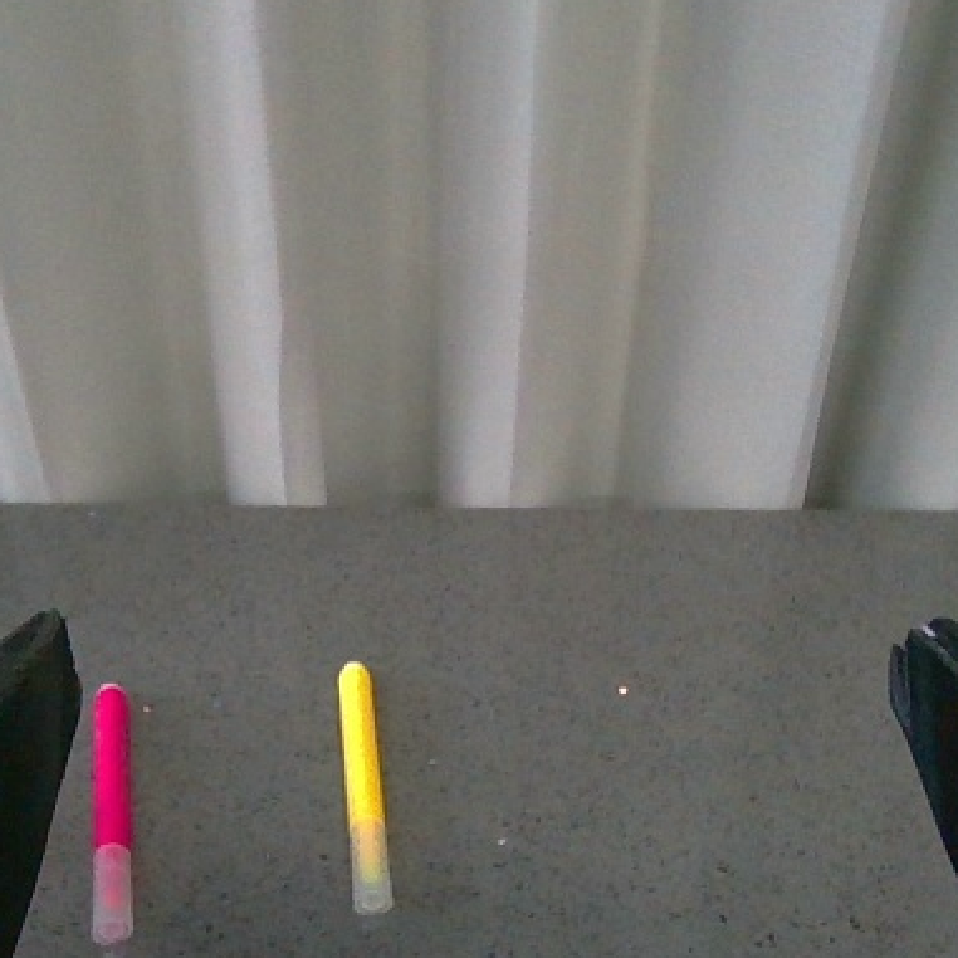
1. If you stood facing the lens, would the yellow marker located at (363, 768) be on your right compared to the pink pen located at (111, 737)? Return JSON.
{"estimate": "no"}
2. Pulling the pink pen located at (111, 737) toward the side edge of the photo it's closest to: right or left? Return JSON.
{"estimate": "left"}
